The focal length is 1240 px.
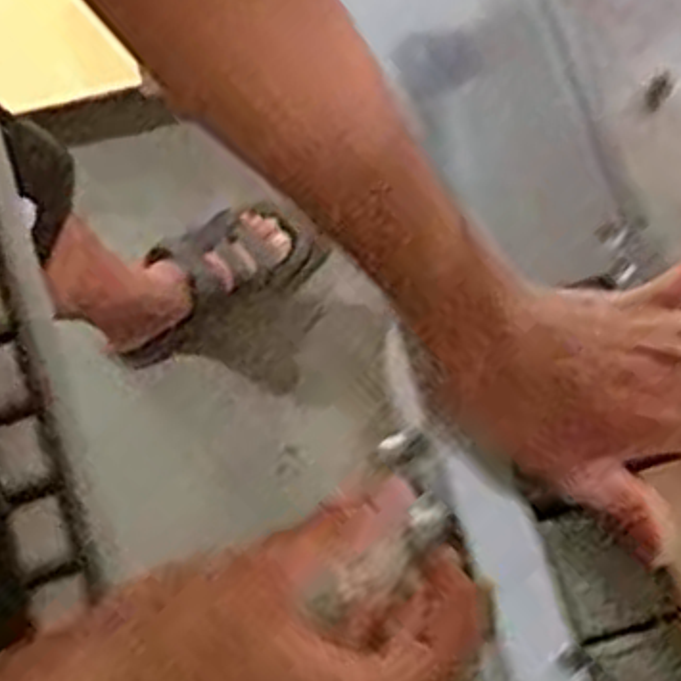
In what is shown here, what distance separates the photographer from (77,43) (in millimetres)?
1519

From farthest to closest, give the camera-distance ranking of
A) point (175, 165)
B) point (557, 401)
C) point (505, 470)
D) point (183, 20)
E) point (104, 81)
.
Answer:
1. point (175, 165)
2. point (104, 81)
3. point (505, 470)
4. point (557, 401)
5. point (183, 20)

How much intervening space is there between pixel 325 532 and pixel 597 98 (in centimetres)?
32.7

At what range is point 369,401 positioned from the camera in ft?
5.185

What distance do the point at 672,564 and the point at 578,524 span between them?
4.8 centimetres

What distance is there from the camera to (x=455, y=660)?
491 millimetres

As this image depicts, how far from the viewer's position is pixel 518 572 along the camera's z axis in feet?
1.977

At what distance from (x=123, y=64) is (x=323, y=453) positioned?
0.543m

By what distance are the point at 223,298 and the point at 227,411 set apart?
148 mm

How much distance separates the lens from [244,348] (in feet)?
5.211

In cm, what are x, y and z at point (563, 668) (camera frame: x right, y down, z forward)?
(10.7, 15.7, 58.9)

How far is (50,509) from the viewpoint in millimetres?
616

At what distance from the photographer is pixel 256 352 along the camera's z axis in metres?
1.588

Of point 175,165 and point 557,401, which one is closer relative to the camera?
point 557,401

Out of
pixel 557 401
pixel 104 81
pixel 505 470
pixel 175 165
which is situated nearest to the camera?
pixel 557 401

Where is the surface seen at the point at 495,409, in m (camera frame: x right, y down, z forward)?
(0.070, 0.031, 0.557)

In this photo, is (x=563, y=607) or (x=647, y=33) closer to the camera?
(x=563, y=607)

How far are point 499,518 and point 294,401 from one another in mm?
976

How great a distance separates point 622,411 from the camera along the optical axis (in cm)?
53.7

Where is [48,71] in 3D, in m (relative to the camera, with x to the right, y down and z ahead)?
(-0.356, -0.328, 1.525)

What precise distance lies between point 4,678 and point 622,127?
1.375 ft

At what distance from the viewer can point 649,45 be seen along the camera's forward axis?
0.667 m

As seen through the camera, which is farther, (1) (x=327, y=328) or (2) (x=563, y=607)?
(1) (x=327, y=328)
